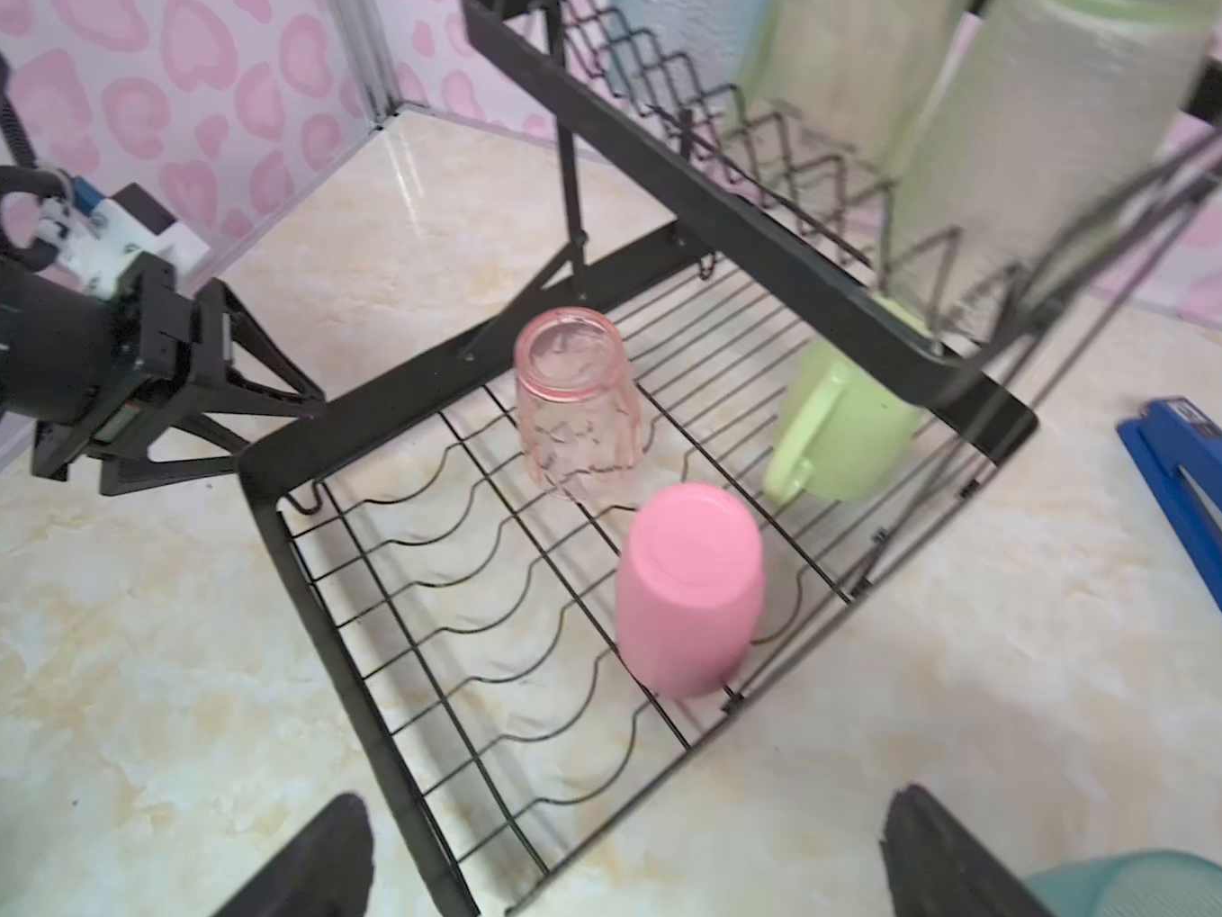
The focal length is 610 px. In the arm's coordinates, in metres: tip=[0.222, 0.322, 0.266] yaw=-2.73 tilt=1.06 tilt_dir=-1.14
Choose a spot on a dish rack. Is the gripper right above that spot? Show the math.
Dish rack: at (420, 385)
Spot straight below the gripper: (640, 888)
Gap right in the image: about -0.143 m
Gap up in the image: about 0.272 m
Image right, in the arm's axes = (cos(yaw), sin(yaw)) = (cos(-2.73), sin(-2.73)) = (-0.916, -0.400)
Image up, in the arm's axes = (-sin(yaw), cos(yaw)) = (0.400, -0.916)
Move = gap right * image right + gap up * image up = -0.143 * (-0.916, -0.400) + 0.272 * (0.400, -0.916) = (0.240, -0.192) m
Goal = tip + move = (0.222, 0.322) + (0.240, -0.192) = (0.462, 0.130) m
Distance to move = sqrt(0.240^2 + (-0.192)^2) = 0.307 m
Lined up (within 0.02 m)? 0.307 >= 0.02, so no
